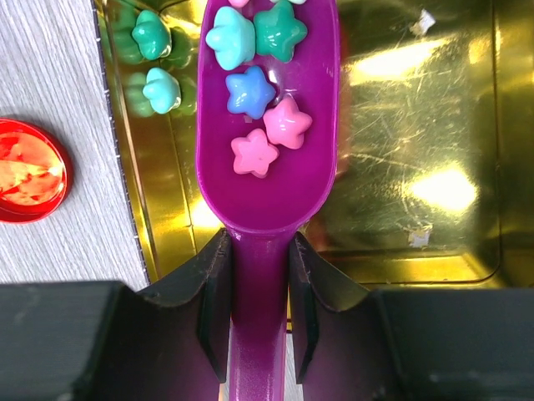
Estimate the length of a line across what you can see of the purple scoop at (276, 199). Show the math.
Physical size: about 4.5 cm
Opposite edges: (204, 198), (323, 201)
Size in the image = sqrt((323 - 204)^2 + (201 - 198)^2) = 119 px
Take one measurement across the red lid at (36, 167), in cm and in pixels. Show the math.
Physical size: about 6.0 cm
Opposite edges: (36, 127), (36, 220)
Size in the image = 220 - 127 = 93 px
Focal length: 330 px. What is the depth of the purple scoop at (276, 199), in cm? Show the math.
Depth = focal length * physical size / size in the image = 330 * 4.5 / 119 = 12.5 cm
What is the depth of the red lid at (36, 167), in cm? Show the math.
Depth = focal length * physical size / size in the image = 330 * 6.0 / 93 = 21.3 cm
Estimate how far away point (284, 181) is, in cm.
13.1
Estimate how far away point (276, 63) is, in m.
0.14
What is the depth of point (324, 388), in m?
0.07
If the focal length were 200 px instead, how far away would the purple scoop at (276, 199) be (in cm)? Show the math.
Depth = focal length * physical size / size in the image = 200 * 4.5 / 119 = 7.6 cm
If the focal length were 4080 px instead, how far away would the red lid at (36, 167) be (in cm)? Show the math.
Depth = focal length * physical size / size in the image = 4080 * 6.0 / 93 = 263.2 cm
